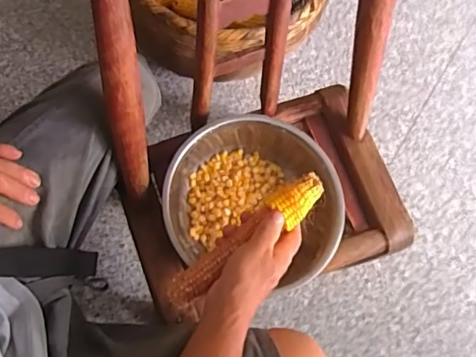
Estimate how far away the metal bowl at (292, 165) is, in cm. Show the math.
Edge pixels: (160, 202), (344, 202)
Physical size ≈ 24.8 cm
Size in pixels = 344 − 160 = 184 px
Focal length ≈ 490 px
Depth = focal length × physical size / size in pixels = 490 × 24.8 / 184 = 66.0 cm
